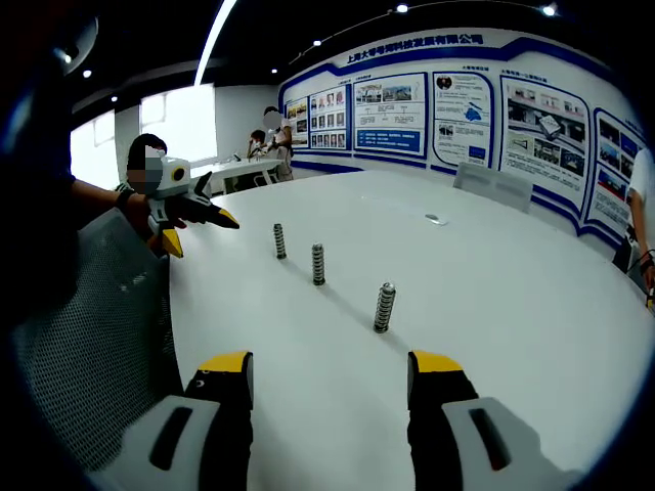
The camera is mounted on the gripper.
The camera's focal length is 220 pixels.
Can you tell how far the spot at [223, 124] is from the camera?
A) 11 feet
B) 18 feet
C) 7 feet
A)
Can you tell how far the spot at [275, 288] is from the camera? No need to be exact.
1 foot
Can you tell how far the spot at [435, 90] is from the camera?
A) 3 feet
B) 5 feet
B)
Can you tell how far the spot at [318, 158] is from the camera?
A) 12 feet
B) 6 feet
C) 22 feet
A)
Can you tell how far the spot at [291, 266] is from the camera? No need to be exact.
1 foot
